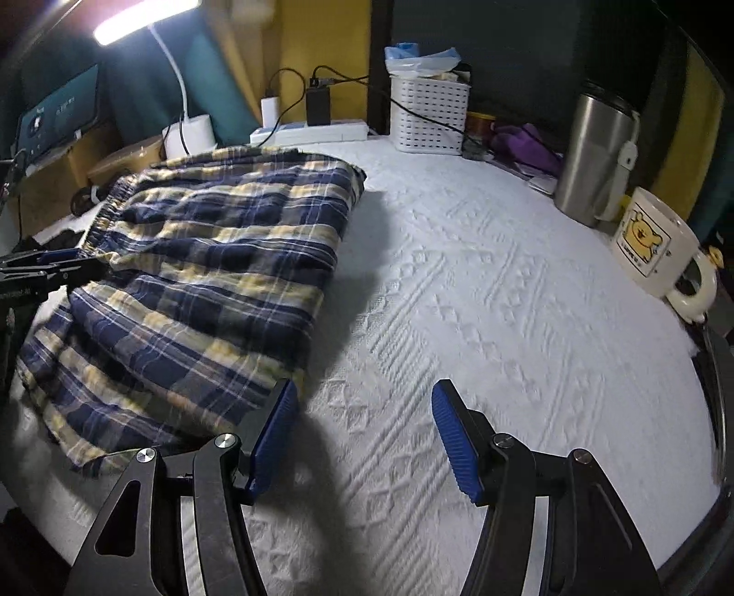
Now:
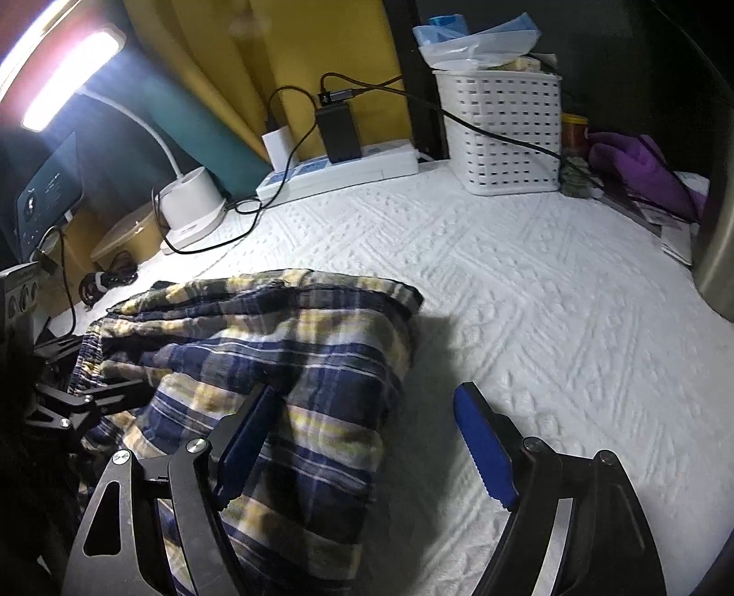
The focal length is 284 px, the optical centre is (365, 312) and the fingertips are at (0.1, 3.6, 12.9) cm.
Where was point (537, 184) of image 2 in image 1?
[445, 149]
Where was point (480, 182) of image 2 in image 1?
[406, 144]
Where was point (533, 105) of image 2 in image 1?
[448, 100]
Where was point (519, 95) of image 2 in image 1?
[439, 94]
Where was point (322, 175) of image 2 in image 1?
[301, 132]
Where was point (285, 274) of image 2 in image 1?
[298, 149]
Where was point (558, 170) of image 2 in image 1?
[461, 142]
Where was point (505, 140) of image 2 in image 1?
[426, 119]
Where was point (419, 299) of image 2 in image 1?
[364, 176]
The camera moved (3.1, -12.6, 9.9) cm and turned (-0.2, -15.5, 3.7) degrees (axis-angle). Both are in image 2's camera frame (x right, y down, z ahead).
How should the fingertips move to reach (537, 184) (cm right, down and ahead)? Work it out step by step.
In image 1: (445, 149)
Lens distortion: too large to triangulate
Estimated depth ≈ 20.1 cm
Right of the camera ≈ 15.5 cm
Down from the camera ≈ -11.5 cm
From the fingertips = (right, down, depth) - fingertips = (15.5, -11.5, 20.1) - (0.1, 3.6, 12.9) = (15.4, -15.1, 7.2) cm
Between the fingers? no
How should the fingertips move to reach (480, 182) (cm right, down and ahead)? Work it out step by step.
In image 1: (406, 144)
Lens distortion: too large to triangulate
Estimated depth ≈ 21.2 cm
Right of the camera ≈ 9.9 cm
Down from the camera ≈ -11.3 cm
From the fingertips = (right, down, depth) - fingertips = (9.9, -11.3, 21.2) - (0.1, 3.6, 12.9) = (9.8, -14.9, 8.3) cm
Between the fingers? no
